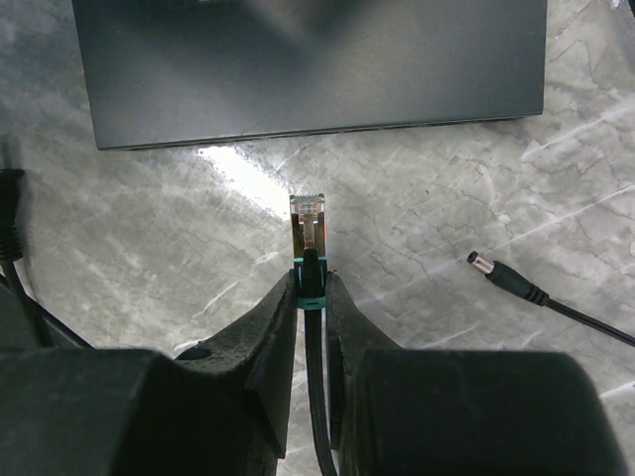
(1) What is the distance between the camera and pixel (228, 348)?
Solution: About 3.1 inches
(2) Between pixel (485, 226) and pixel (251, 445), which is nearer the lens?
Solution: Pixel (251, 445)
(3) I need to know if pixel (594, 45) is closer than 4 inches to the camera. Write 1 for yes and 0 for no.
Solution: 0
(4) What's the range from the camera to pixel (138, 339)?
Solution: About 7.5 inches
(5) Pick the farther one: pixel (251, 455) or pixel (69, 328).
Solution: Pixel (69, 328)
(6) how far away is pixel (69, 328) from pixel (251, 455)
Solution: About 6.7 inches
